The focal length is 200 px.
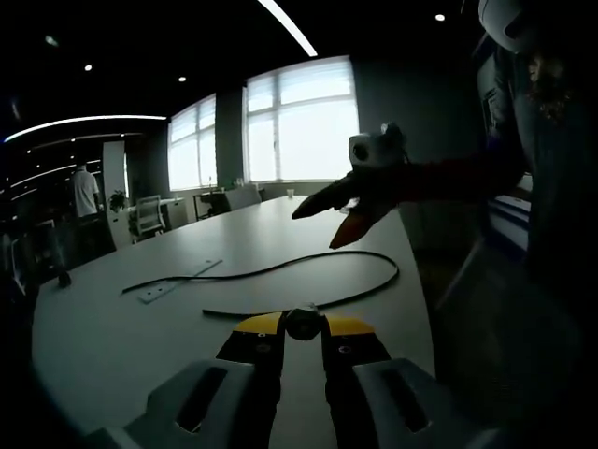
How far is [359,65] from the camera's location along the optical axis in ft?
6.204

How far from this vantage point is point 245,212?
1.376 metres

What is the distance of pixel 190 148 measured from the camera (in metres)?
3.710

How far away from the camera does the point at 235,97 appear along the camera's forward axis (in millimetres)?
2820

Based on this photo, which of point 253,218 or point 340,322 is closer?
point 340,322

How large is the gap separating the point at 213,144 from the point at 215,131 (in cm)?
27.7

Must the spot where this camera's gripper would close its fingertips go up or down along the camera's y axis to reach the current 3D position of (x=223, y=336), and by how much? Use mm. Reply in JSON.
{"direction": "down", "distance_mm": 131}

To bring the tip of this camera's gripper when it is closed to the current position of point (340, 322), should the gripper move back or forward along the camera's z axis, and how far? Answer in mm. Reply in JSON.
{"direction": "back", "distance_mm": 18}

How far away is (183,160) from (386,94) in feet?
14.213

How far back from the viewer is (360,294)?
0.390m

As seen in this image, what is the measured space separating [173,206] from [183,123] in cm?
219.9

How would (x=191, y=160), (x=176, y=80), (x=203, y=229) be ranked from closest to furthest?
(x=203, y=229)
(x=176, y=80)
(x=191, y=160)

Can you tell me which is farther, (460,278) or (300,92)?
(300,92)

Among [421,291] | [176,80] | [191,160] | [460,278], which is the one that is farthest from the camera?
[191,160]

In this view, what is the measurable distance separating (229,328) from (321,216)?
91.4 centimetres

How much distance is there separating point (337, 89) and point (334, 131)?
63.3 cm

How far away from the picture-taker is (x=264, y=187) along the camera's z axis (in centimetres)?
299.6

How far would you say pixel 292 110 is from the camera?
8.348 feet

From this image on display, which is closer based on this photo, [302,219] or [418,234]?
[302,219]

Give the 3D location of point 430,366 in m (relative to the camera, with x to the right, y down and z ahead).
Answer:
(0.186, 0.203, 0.187)

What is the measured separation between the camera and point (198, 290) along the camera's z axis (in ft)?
1.374

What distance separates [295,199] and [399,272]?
152.9 centimetres

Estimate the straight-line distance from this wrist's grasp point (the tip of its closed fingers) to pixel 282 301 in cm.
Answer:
29.5

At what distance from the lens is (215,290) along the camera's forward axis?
1.392 feet

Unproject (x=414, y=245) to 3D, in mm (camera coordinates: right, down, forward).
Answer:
(1468, 254, 2285)

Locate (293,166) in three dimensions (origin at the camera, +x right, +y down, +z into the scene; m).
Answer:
(-0.117, -0.862, 2.759)

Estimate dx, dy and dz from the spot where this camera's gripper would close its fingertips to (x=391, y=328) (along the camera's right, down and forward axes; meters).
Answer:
(0.152, 0.119, 0.168)
